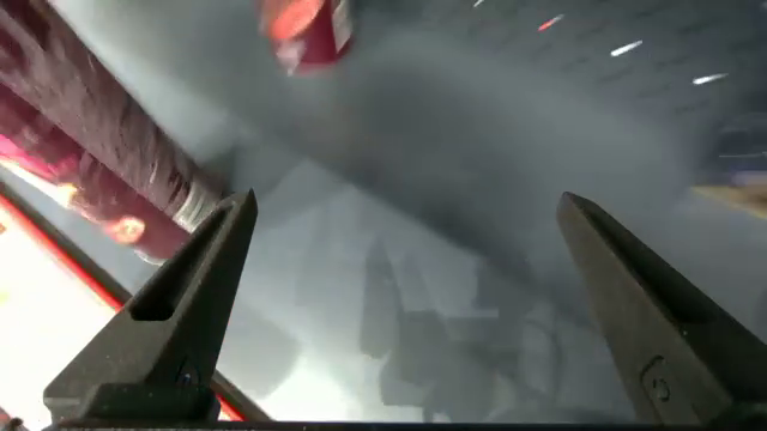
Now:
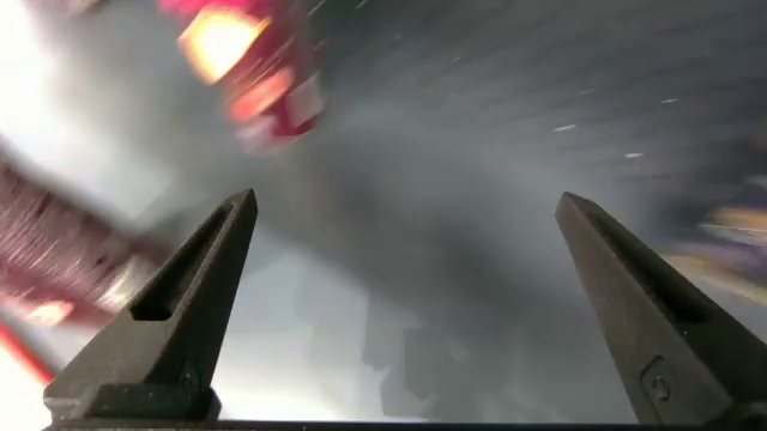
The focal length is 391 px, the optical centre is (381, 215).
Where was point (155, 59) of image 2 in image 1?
out of view
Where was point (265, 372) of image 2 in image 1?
[308, 286]
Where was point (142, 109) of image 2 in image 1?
[178, 29]
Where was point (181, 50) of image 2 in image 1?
out of view
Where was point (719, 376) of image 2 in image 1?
on the gripper
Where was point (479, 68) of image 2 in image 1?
out of view
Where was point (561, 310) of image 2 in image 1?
hidden
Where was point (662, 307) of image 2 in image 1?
on the gripper
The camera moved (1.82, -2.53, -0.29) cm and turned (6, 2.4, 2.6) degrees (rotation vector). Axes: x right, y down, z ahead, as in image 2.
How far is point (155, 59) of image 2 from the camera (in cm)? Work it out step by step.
Match in image 1: out of view, so can't triangulate
Depth by eye: about 40.3 cm
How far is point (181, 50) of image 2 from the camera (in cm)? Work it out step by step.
Match in image 1: out of view, so can't triangulate
Depth by eye: about 40.8 cm
